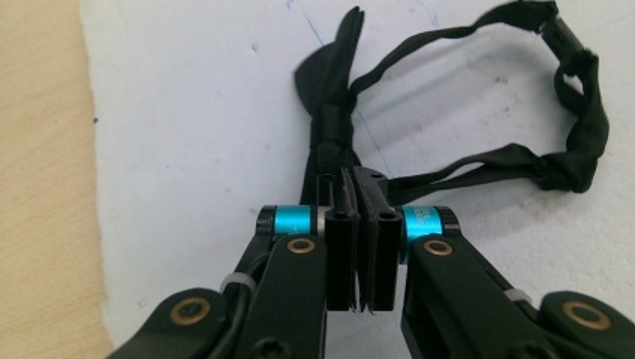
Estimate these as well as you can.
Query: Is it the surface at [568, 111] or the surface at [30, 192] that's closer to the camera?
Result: the surface at [568, 111]
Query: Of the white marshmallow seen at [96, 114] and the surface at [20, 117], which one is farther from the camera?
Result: white marshmallow not visible
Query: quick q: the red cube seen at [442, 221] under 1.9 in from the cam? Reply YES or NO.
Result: no red cube in this image
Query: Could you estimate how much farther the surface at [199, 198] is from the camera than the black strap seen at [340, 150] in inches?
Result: approx. 1.4 in
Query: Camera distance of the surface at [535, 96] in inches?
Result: approx. 5.3 in
